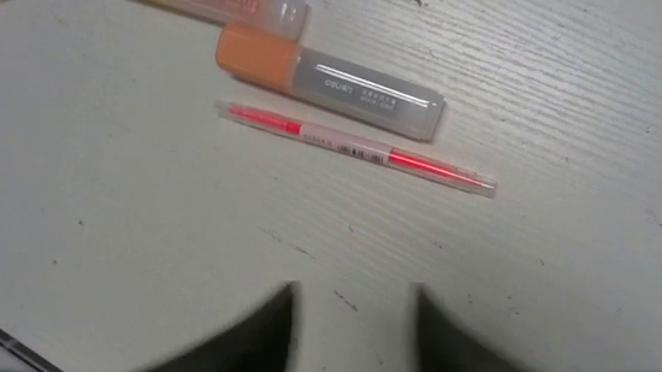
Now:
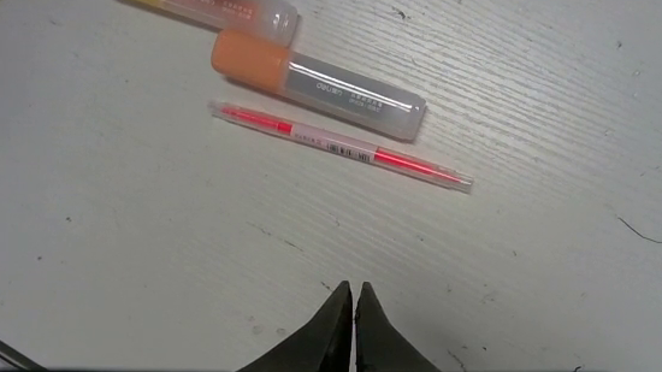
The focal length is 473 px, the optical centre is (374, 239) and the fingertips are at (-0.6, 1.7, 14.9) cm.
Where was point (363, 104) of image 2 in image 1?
[375, 102]
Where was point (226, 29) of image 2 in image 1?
[231, 23]
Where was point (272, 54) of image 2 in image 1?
[279, 49]
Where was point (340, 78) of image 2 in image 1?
[351, 73]
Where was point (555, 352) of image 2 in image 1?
out of view
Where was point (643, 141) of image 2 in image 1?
out of view
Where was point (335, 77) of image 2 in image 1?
[346, 72]
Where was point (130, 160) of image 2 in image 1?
[138, 162]
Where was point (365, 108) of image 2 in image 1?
[377, 106]
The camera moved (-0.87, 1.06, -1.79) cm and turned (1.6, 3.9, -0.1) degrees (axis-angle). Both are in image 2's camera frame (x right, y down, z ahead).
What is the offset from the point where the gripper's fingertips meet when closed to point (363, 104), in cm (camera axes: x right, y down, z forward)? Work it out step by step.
Match in image 1: (375, 102)
Lens distortion: small
Corrected for the turn = (375, 102) rotated by (-1.6, -3.9, 0.1) degrees = (343, 116)
Disparity in x = 343 - 363 = -20 px
Pixels from centre = 343 - 374 = -31 px
Depth = (focal length * move right - pixels from centre * move ahead) / disparity = (473 * (-0.87) - (-31) * (-1.79)) / (-20) = (-411.51 - 55.49) / (-20) = -467 / (-20) = 23.4 cm
Right of the camera = (x - centre x) * depth / focal length = (363 - 374) * 23.4 / 473 = -0.5 cm
Down from the camera = (y - centre y) * depth / focal length = (104 - 239) * 23.4 / 473 = -6.7 cm
From the fingertips = (right, down, depth) - fingertips = (-0.5, -6.7, 23.4) - (-0.6, 1.7, 14.9) = (0.1, -8.4, 8.5) cm
Between the fingers? no
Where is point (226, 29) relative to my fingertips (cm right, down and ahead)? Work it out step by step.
Match in image 1: (231, 23)
Lens distortion: small
Corrected for the turn = (231, 23) rotated by (-1.6, -3.9, 0.1) degrees = (197, 34)
Disparity in x = 197 - 226 = -29 px
Pixels from centre = 197 - 374 = -177 px
Depth = (focal length * move right - pixels from centre * move ahead) / disparity = (473 * (-0.87) - (-177) * (-1.79)) / (-29) = (-411.51 - 316.83) / (-29) = -728.34 / (-29) = 25.1 cm
Right of the camera: about -7.9 cm
Down from the camera: about -11.3 cm
From the fingertips = (right, down, depth) - fingertips = (-7.9, -11.3, 25.1) - (-0.6, 1.7, 14.9) = (-7.3, -13.0, 10.2) cm
Between the fingers? no
